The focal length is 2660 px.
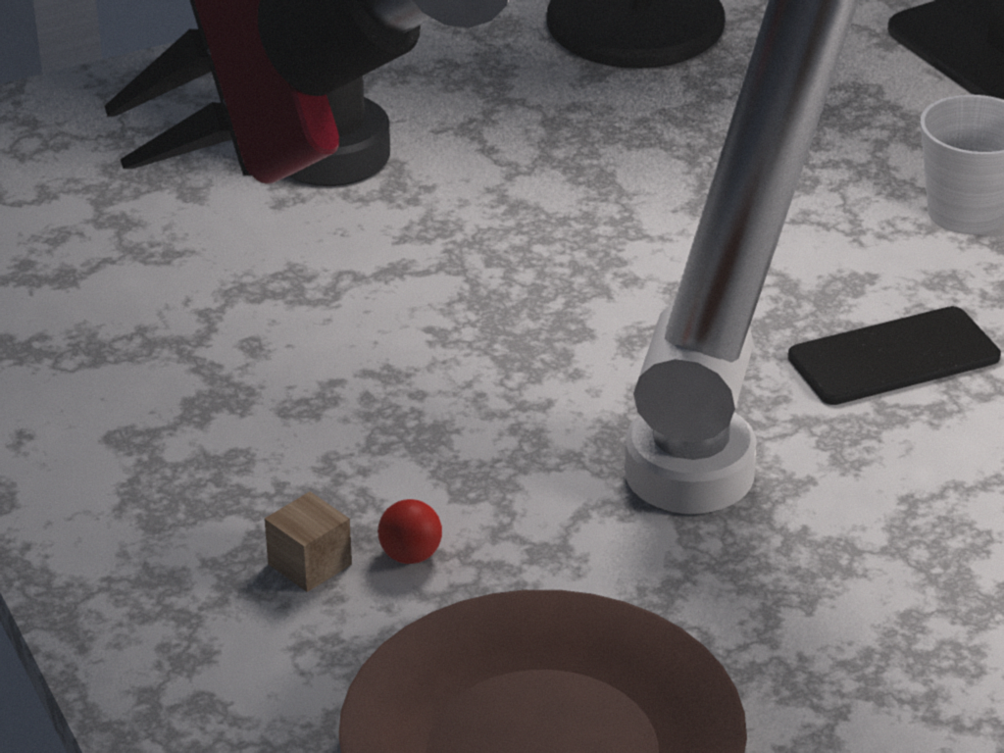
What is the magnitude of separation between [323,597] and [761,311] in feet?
1.43

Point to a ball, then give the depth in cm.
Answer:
[410,531], 170.4 cm

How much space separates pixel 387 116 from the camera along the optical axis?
2117 mm

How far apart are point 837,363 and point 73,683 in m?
0.59

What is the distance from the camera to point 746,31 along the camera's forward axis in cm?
228.4

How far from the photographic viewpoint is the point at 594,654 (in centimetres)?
164.8

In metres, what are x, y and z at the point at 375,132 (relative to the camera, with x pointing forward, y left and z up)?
(2.090, 0.100, 0.191)

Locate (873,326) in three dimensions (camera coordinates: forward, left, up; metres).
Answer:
(1.925, -0.268, 0.036)

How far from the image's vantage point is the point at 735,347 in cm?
171.0

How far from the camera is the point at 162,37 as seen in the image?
3900 mm

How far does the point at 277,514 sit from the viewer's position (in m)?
1.71

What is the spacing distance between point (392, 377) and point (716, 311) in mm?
301

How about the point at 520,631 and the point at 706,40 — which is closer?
the point at 520,631

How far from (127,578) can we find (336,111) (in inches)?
19.68

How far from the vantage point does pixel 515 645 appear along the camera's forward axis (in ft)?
5.42

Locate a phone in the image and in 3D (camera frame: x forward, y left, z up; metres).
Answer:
[893,355], at (1.896, -0.279, 0.015)

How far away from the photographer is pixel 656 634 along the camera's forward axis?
1645 mm

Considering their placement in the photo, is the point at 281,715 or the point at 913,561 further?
the point at 913,561

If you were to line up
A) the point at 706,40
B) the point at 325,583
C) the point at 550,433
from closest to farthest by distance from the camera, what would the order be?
1. the point at 325,583
2. the point at 550,433
3. the point at 706,40
